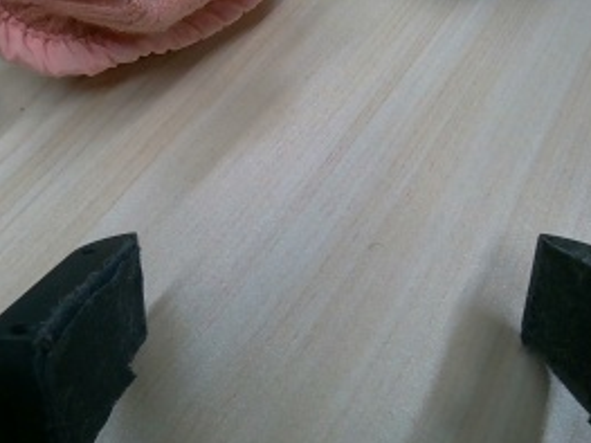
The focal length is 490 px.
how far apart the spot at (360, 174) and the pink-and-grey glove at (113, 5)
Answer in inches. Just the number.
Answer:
2.6
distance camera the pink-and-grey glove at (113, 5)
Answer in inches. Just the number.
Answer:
4.0
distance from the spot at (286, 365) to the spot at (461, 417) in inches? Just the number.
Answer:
1.4
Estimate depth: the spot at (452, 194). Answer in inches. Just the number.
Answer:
4.8
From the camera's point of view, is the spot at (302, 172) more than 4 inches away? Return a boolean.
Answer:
True
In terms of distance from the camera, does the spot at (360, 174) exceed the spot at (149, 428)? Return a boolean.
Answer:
True
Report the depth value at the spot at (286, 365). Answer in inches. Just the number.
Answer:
4.0
